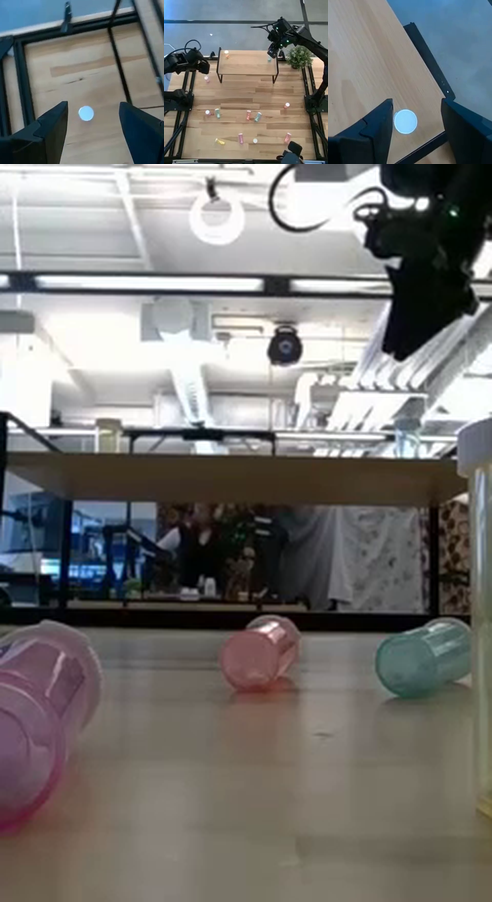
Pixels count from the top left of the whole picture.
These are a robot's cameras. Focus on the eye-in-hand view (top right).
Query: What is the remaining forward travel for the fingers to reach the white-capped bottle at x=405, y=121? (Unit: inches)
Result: 1.9 inches.
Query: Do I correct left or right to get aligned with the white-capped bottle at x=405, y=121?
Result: Left.
